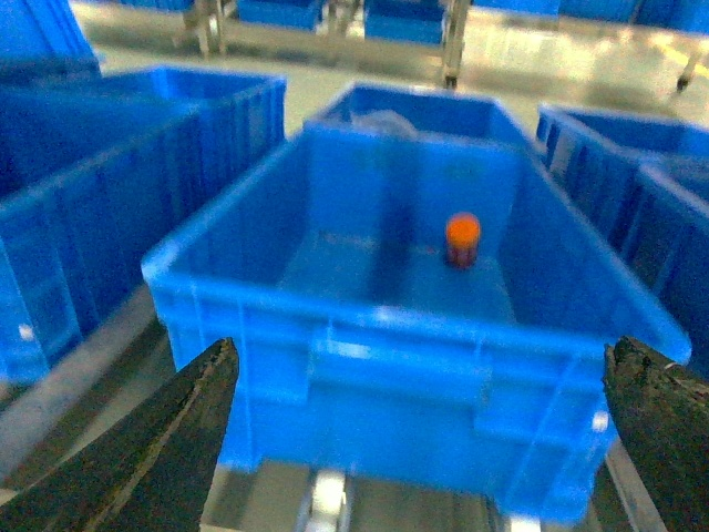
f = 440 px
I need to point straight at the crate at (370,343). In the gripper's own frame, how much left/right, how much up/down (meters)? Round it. left by 0.01 m / down by 0.09 m
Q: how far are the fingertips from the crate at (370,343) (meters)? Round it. approx. 0.15 m
